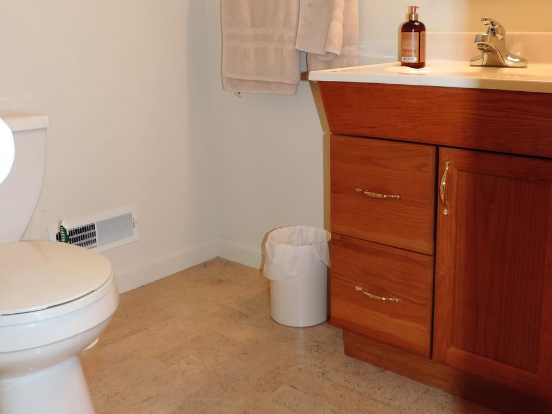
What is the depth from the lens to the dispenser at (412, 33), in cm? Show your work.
Edges: (412, 5), (412, 68)
True span parallel to the image plane ~ 17.1 cm
Span in the image = 68 - 5 = 63 px
Focal length ~ 610 px
Depth = focal length * true span / span in the image = 610 * 17.1 / 63 = 165.6 cm
